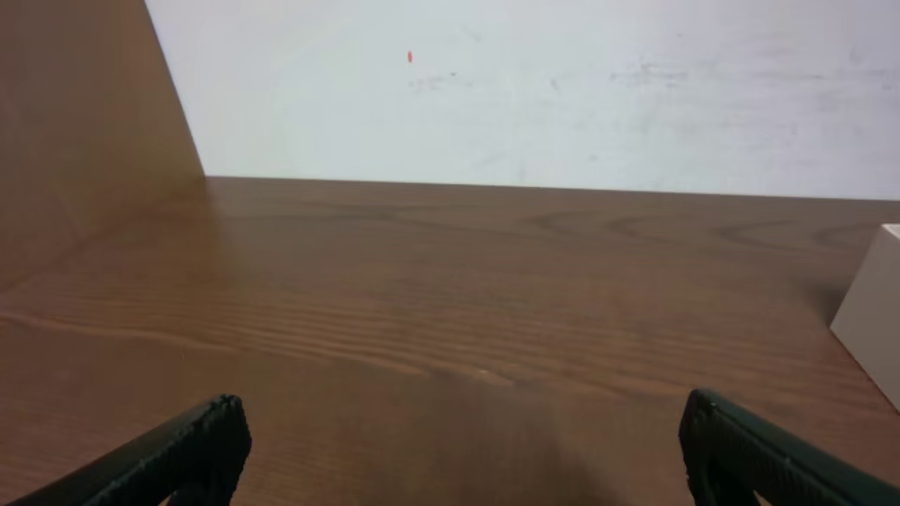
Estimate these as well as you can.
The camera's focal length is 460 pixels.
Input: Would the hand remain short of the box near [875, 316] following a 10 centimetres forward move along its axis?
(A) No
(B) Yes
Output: B
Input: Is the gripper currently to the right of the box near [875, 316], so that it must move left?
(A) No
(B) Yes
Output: A
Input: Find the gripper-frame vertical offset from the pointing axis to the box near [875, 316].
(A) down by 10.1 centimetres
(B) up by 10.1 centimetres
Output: A
